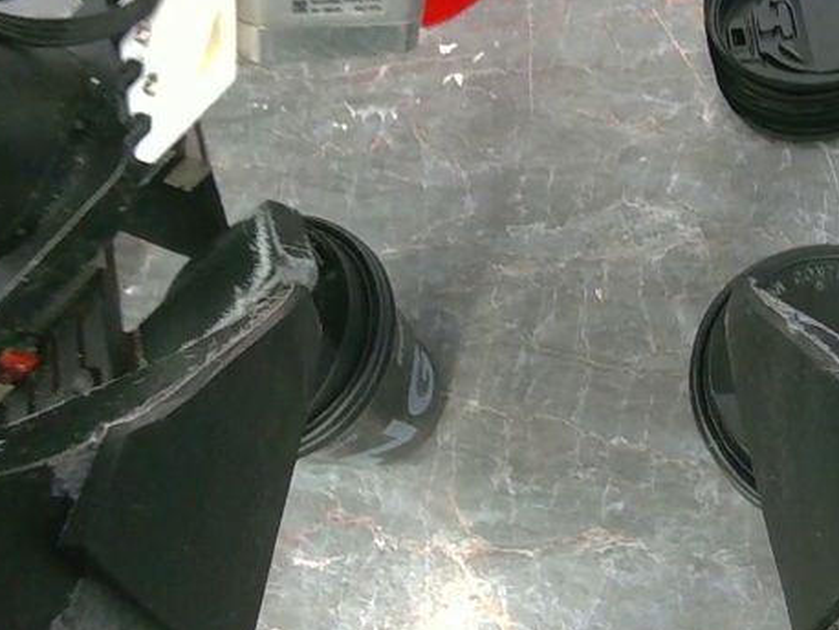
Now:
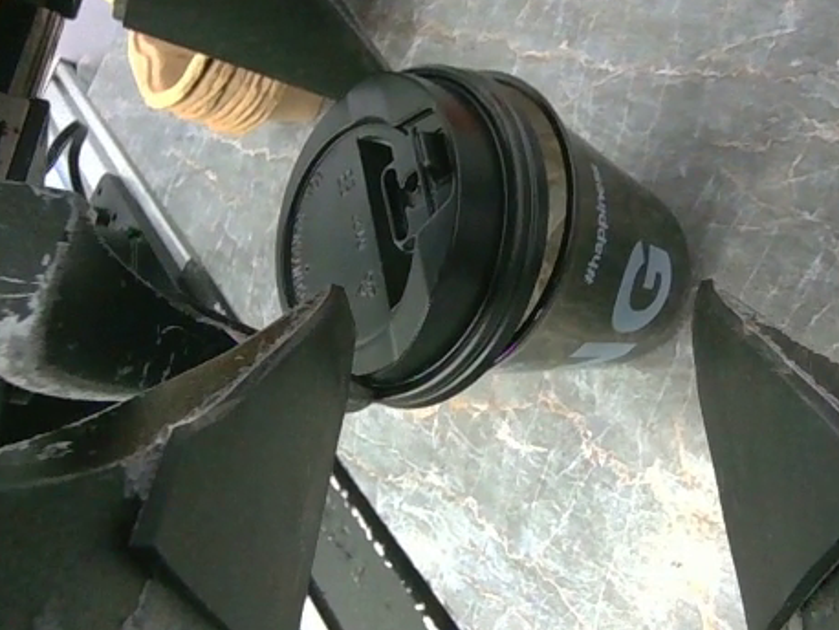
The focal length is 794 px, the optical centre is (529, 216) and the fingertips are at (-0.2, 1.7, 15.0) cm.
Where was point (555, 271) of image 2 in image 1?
[387, 353]
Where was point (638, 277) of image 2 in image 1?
[419, 370]
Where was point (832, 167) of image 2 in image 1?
[518, 292]
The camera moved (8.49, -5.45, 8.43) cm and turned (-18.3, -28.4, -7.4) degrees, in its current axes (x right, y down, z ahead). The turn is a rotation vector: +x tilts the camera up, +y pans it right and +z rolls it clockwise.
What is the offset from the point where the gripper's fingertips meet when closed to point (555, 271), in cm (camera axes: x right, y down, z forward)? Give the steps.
Match in image 1: (387, 353)
Lens distortion: small
Corrected for the turn = (387, 353) rotated by (18.3, 28.4, 7.4) degrees = (793, 99)
Disparity in x = 793 − 555 = 238 px
Pixels from centre = 793 − 529 = 264 px
Depth = (focal length × move right − pixels from centre × move ahead) / disparity = (794 × 8.49 − 264 × 8.43) / 238 = (6741.06 − 2225.52) / 238 = 4515.54 / 238 = 19.0 cm
Right of the camera = (x − centre x) × depth / focal length = (555 − 529) × 19.0 / 794 = 0.6 cm
Down from the camera = (y − centre y) × depth / focal length = (271 − 216) × 19.0 / 794 = 1.3 cm
Offset = (right, down, depth) − fingertips = (0.6, 1.3, 19.0) − (-0.2, 1.7, 15.0) = (0.8, -0.4, 4.0) cm
Between the fingers? no
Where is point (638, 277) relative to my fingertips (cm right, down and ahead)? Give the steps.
Match in image 1: (419, 370)
Lens distortion: small
Corrected for the turn = (419, 370) rotated by (18.3, 28.4, 7.4) degrees = (825, 121)
Disparity in x = 825 − 638 = 187 px
Pixels from centre = 825 − 529 = 296 px
Depth = (focal length × move right − pixels from centre × move ahead) / disparity = (794 × 8.49 − 296 × 8.43) / 187 = (6741.06 − 2495.28) / 187 = 4245.78 / 187 = 22.7 cm
Right of the camera = (x − centre x) × depth / focal length = (638 − 529) × 22.7 / 794 = 3.1 cm
Down from the camera = (y − centre y) × depth / focal length = (277 − 216) × 22.7 / 794 = 1.7 cm
Offset = (right, down, depth) − fingertips = (3.1, 1.7, 22.7) − (-0.2, 1.7, 15.0) = (3.3, 0.0, 7.7) cm
Between the fingers? no
